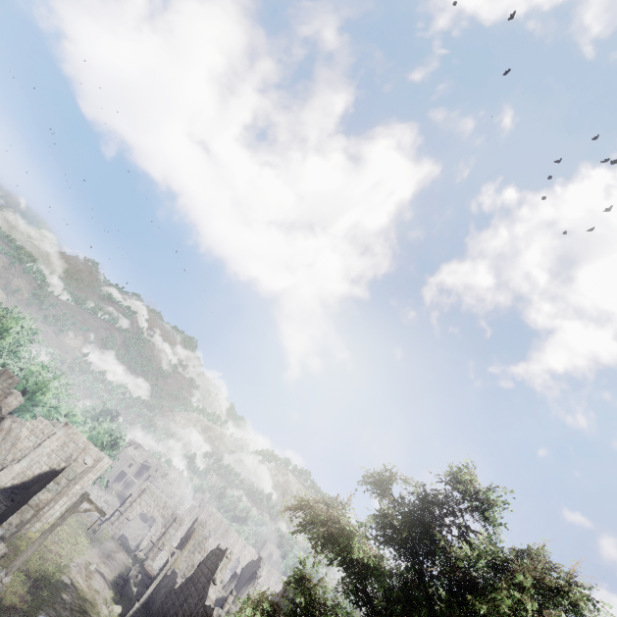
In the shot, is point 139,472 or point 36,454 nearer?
point 36,454

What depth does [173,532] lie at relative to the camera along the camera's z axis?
4089cm

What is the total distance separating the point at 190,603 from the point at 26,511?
39.2 ft

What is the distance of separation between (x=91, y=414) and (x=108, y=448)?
4518 cm

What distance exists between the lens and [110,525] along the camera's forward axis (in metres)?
38.7

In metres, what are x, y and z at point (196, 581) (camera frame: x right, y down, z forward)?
(-8.17, 19.97, 22.98)

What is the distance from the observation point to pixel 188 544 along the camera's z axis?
3293 centimetres

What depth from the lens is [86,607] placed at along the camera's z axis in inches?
752

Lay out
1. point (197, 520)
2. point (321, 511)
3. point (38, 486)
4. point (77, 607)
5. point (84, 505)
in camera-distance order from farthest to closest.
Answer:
point (84, 505) > point (197, 520) > point (38, 486) > point (77, 607) > point (321, 511)

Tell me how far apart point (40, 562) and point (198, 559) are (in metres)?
20.0

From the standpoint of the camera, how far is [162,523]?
40.9 metres

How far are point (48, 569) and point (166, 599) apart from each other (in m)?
11.0

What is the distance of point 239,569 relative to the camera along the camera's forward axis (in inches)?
2605

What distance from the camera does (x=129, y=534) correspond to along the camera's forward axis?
47457 millimetres

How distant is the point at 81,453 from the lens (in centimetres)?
2959

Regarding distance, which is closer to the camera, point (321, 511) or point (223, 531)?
point (321, 511)

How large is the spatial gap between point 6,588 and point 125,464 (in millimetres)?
68020

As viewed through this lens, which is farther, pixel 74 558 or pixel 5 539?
pixel 74 558

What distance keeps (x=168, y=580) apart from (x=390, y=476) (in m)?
28.2

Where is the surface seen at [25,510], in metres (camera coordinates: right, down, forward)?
(-16.20, 11.57, 17.90)

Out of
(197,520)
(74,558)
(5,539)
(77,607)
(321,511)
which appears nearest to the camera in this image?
(321,511)

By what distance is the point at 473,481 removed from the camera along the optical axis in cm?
1066

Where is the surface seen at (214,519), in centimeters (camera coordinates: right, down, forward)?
(-2066, 4637, 6893)
